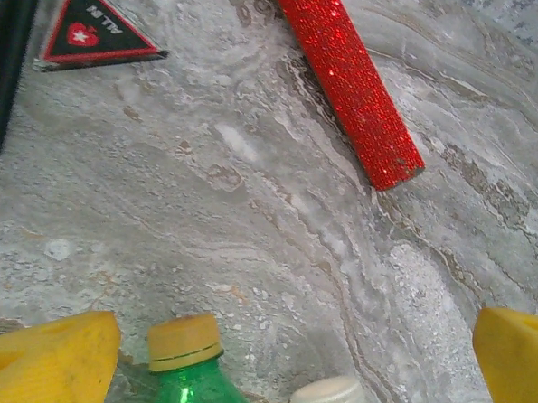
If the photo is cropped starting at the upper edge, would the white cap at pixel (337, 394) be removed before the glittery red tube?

No.

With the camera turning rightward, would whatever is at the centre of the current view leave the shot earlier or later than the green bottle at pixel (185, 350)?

Later.

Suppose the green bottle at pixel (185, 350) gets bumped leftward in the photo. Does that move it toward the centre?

No.

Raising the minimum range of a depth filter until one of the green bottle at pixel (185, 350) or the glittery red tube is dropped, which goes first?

The green bottle.

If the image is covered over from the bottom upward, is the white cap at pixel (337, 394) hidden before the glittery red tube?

Yes.

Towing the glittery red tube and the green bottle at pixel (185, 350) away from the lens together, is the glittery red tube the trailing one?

No.

